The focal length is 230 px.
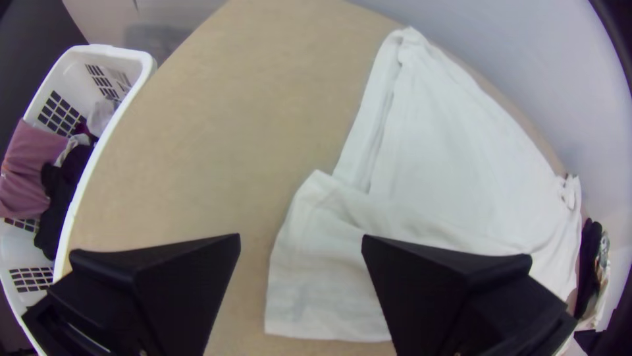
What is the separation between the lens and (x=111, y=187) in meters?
0.167

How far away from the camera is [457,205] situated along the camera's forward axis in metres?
0.192

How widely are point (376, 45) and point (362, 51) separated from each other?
0.098 feet

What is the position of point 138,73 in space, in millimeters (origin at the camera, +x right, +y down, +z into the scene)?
(-231, -156, 237)

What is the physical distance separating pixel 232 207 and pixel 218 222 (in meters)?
0.016

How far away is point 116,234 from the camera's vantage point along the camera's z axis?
15.7 centimetres

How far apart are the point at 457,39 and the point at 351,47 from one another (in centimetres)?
21.1

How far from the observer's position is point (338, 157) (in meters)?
0.193

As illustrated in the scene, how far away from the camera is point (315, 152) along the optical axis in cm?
19.2

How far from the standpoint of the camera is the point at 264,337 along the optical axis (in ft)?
0.485

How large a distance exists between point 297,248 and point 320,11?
1.000 ft

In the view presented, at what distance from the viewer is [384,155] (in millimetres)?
197

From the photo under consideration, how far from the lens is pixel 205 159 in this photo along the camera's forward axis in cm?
18.3

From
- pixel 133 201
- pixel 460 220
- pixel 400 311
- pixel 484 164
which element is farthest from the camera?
pixel 484 164

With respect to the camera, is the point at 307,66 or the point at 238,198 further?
the point at 307,66

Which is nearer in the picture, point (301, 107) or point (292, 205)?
point (292, 205)

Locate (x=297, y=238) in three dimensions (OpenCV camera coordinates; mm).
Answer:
(-2, 43, 172)

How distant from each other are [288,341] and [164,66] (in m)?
0.309

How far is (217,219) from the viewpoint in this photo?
170 millimetres

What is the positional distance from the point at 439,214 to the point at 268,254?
161 mm

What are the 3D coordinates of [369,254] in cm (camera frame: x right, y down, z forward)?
(3.3, 3.4, 10.1)

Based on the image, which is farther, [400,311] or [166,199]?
[166,199]

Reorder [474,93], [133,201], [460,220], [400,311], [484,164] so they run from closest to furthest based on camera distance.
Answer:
[400,311], [133,201], [460,220], [484,164], [474,93]
